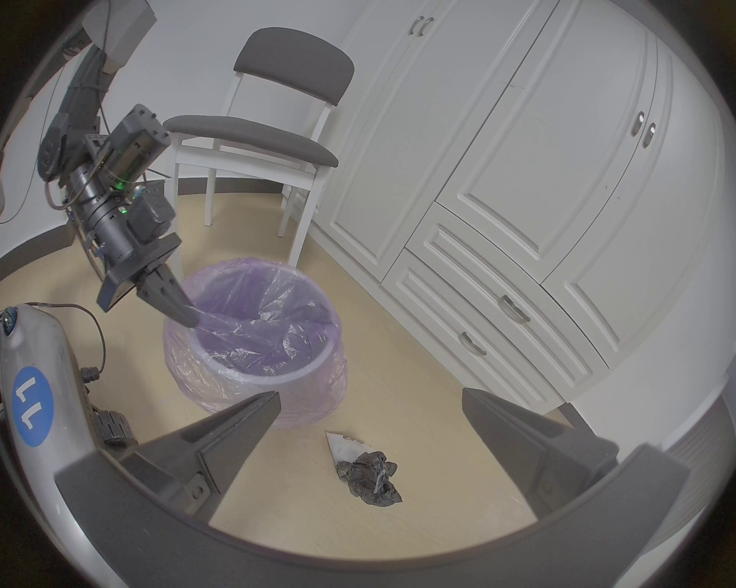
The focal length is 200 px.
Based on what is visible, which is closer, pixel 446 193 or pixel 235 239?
pixel 446 193

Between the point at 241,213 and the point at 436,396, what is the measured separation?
45.75 inches

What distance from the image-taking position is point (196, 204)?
0.728 meters

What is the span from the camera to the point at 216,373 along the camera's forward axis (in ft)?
0.616

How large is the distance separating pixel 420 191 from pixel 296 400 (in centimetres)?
64.3

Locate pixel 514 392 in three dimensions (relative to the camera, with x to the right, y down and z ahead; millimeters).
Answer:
(511, 344, 557)

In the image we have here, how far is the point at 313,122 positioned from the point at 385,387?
3.765 feet

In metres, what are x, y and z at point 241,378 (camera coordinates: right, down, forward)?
(-0.146, 0.096, 0.195)

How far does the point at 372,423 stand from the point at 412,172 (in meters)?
0.747

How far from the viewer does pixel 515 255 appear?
47.5 cm

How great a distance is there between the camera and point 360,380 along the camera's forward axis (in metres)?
0.530

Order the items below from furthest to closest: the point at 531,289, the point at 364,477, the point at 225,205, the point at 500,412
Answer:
the point at 225,205
the point at 531,289
the point at 364,477
the point at 500,412

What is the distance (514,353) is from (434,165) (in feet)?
2.109

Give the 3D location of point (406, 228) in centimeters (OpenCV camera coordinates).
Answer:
(13.1, -22.5, 65.4)

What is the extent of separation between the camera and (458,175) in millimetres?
503

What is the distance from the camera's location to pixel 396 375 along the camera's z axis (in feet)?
1.964

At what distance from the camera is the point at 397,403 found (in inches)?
20.62

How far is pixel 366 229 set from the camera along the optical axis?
29.53 inches

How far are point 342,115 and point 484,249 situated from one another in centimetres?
77.0

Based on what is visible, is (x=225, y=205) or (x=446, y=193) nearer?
(x=446, y=193)

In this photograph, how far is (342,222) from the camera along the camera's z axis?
2.662ft

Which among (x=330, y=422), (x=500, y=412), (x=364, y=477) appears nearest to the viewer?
(x=500, y=412)

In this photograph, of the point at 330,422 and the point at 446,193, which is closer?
the point at 330,422
